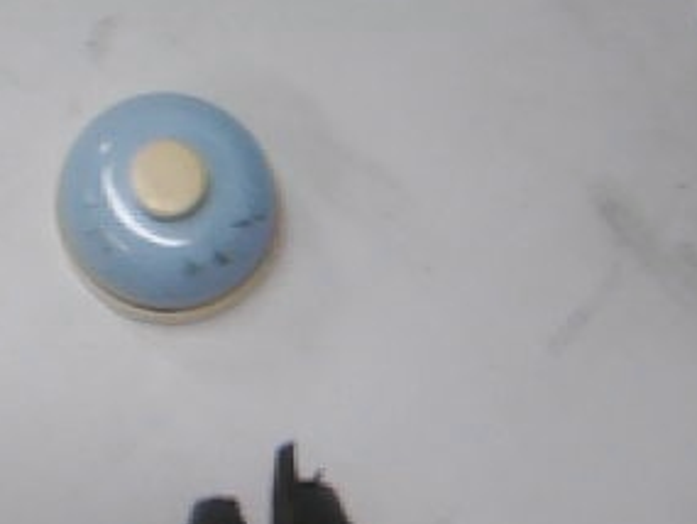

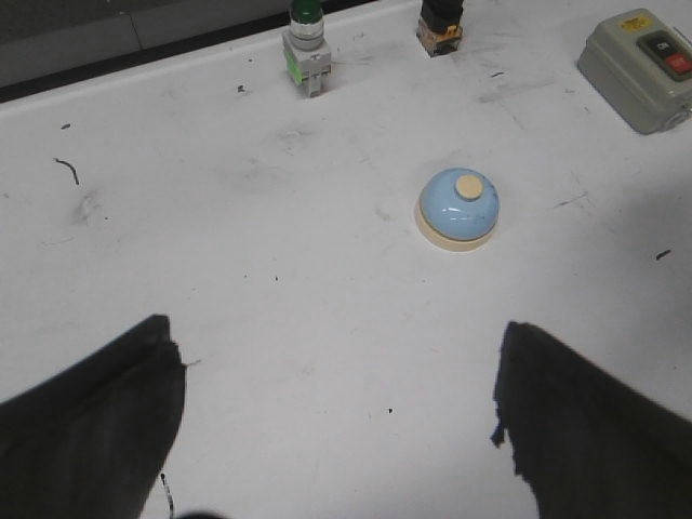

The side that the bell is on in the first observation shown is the left.
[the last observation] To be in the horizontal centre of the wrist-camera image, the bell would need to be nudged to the left.
